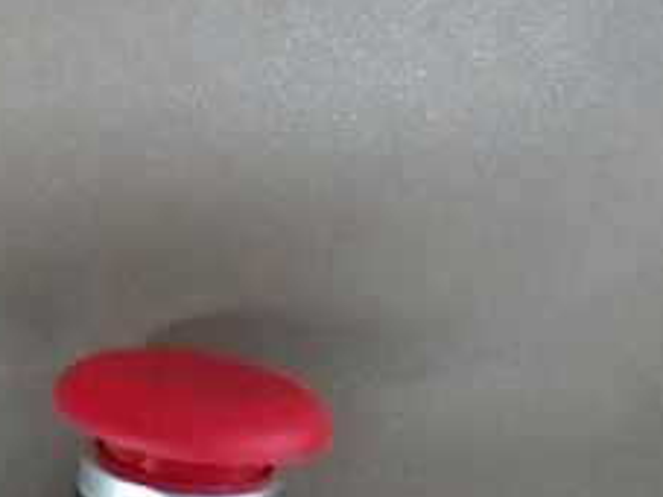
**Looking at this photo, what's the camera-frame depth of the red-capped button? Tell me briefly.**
14.8 centimetres or so.

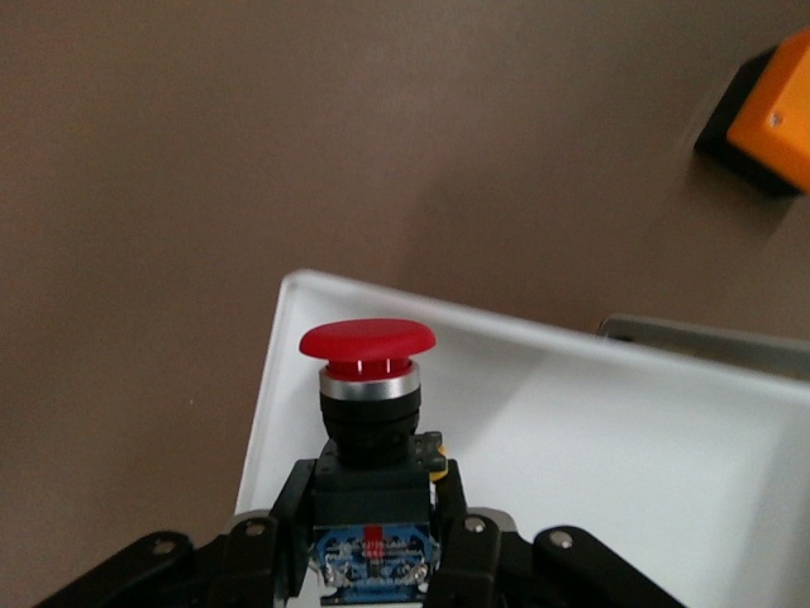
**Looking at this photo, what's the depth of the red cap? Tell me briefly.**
12.9 centimetres or so.

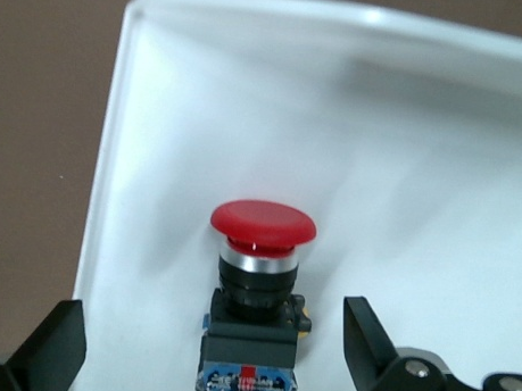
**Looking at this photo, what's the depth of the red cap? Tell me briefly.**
19.4 centimetres or so.

